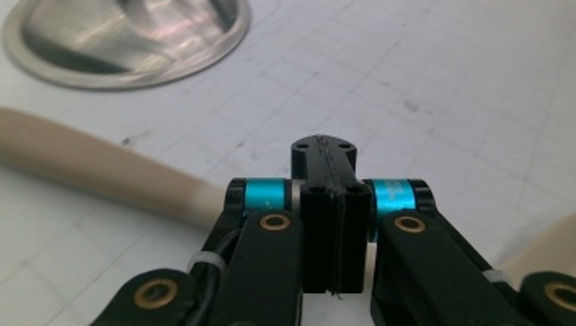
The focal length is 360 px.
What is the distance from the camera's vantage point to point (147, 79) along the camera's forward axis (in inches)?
7.40

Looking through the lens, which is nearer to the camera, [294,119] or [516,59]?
[294,119]

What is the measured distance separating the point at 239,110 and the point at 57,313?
0.11 meters

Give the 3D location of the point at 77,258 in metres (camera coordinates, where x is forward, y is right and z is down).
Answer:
(0.130, -0.077, 0.035)

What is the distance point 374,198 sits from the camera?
0.256ft

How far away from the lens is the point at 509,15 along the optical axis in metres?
0.27

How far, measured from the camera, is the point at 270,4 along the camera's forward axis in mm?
248

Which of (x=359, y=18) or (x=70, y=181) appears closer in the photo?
(x=70, y=181)

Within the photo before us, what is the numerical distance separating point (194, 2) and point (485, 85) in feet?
0.63

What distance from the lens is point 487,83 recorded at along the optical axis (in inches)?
8.32

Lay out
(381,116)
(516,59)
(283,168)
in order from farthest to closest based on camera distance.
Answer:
(516,59), (381,116), (283,168)

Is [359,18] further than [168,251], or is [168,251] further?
[359,18]

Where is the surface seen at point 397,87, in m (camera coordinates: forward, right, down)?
(0.203, 0.063, -0.044)

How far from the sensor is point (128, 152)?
0.14 m

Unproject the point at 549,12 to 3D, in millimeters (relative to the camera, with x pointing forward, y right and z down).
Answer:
(275, 207, -120)

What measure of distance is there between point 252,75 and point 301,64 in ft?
0.10

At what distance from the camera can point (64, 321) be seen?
11.7cm

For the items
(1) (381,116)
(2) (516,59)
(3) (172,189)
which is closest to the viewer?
(3) (172,189)

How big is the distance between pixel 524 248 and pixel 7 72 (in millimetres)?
262

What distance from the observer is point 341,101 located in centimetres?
19.1

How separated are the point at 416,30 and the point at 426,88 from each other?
6.3 cm

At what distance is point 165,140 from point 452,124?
0.15 metres

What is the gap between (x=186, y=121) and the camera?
175 millimetres
